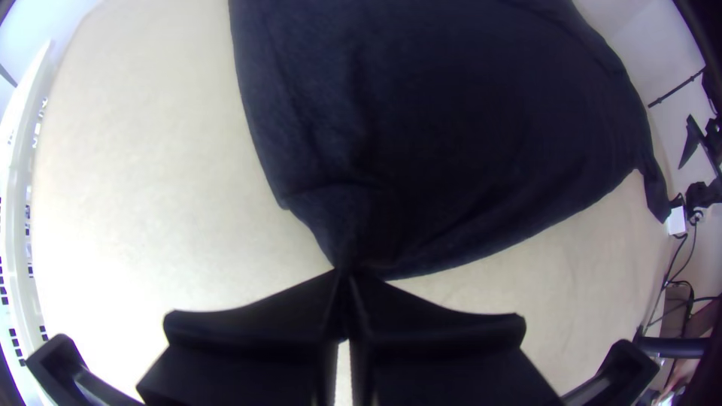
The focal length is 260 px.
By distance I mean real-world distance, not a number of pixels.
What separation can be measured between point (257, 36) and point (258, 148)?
90 mm

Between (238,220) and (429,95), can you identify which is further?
(429,95)

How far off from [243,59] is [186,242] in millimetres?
119

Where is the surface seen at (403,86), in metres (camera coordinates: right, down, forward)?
(0.037, -0.075, 0.145)

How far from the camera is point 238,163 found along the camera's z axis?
0.129m

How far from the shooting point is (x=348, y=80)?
142mm

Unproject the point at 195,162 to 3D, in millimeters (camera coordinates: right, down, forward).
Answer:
(-82, -26, 126)

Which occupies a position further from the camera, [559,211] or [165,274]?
[559,211]

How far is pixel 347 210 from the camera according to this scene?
12.5 centimetres

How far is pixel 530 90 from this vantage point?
0.152 m

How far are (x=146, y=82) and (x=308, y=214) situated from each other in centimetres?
16.0

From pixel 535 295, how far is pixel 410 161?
0.409 feet

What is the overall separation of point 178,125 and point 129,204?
0.057 m

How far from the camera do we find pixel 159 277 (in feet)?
0.370

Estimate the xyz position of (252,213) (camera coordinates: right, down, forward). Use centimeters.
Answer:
(-4.5, 0.3, 12.5)

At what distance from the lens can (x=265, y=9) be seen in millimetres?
150

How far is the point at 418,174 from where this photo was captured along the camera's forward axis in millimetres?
134

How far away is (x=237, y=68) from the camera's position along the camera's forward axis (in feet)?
0.457

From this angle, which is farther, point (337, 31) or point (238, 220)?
point (337, 31)

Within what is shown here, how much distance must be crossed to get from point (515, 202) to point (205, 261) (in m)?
0.180

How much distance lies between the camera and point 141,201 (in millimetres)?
119
